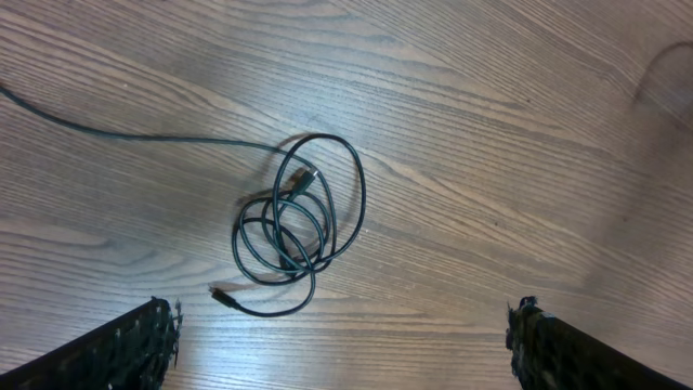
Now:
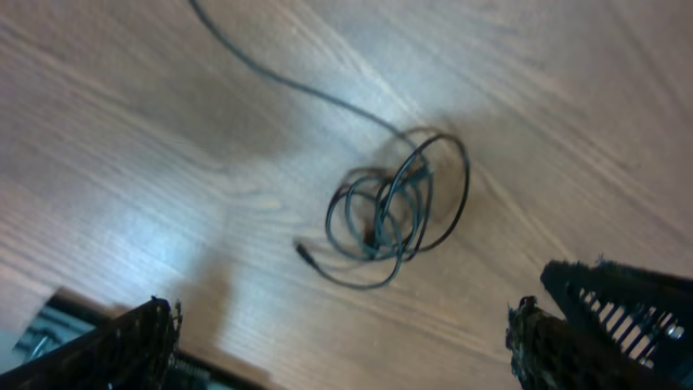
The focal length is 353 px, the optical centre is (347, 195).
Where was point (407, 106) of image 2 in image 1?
[271, 120]
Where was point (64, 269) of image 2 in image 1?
out of view
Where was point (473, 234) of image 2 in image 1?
[392, 219]
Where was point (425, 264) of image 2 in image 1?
[355, 265]
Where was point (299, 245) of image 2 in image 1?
[216, 290]
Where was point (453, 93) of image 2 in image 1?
[312, 93]
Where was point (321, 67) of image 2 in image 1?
[167, 112]
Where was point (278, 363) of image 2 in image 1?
out of view
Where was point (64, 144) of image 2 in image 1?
out of view
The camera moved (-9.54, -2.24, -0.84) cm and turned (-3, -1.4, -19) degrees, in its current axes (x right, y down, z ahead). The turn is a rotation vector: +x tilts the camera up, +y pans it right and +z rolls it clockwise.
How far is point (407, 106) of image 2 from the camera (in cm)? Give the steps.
In image 1: (271, 120)
Lens distortion: small
With the camera's turn undone = (271, 120) rotated by (3, 1.4, 19) degrees = (311, 82)
Parallax in x = 311 − 407 = -96 px
Pixels from centre = 311 − 347 = -36 px
Depth = (focal length × move right − pixels from centre × move ahead) ÷ parallax = (353 × (-9.54) − (-36) × (-0.84)) ÷ (-96) = (-3367.62 − 30.24) ÷ (-96) = -3397.86 ÷ (-96) = 35.4 cm
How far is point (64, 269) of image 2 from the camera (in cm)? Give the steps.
In image 1: out of view, so can't triangulate
Depth ≈ 33.9 cm
